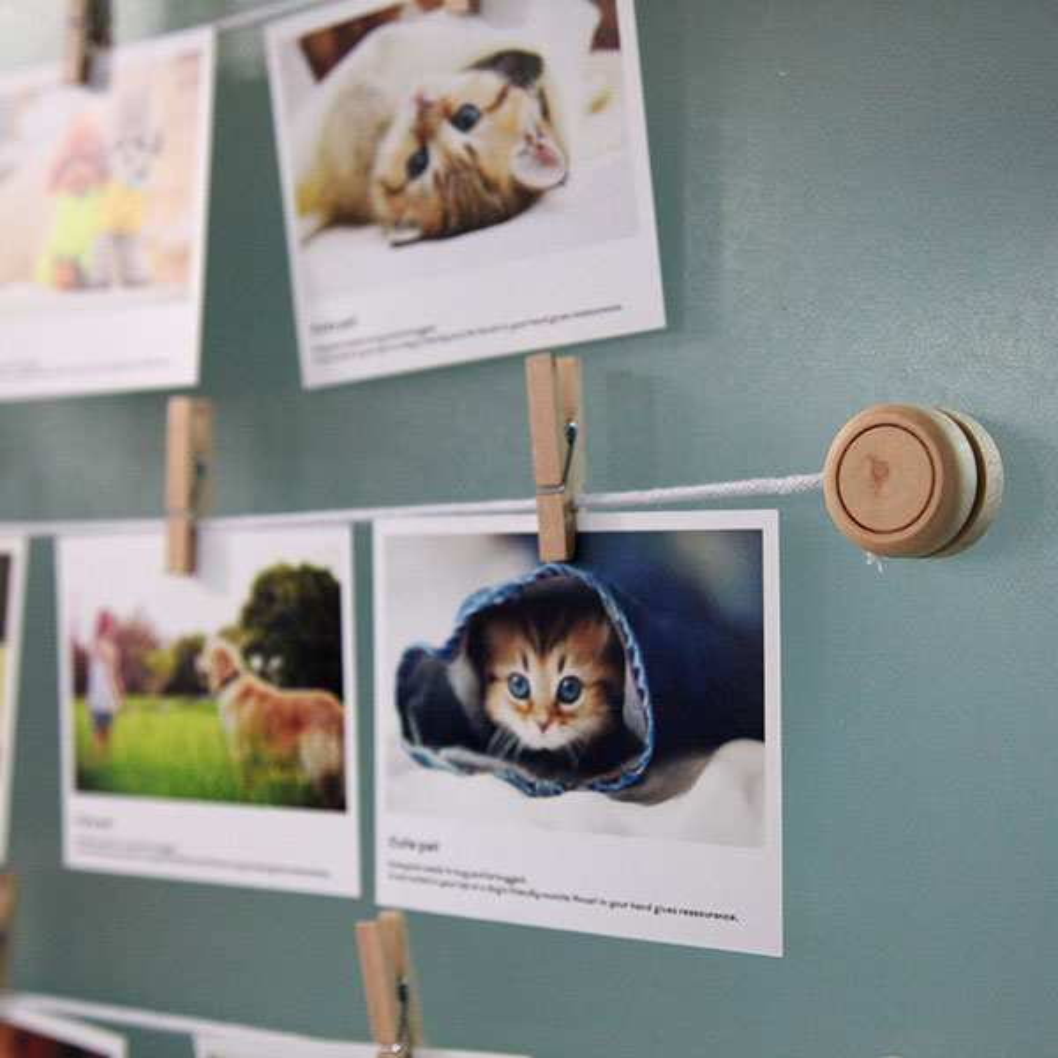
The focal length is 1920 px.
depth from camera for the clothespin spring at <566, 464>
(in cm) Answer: 40.4 cm.
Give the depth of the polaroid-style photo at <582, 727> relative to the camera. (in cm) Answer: 40.9 cm.
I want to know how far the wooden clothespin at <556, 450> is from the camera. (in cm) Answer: 39.9 cm.
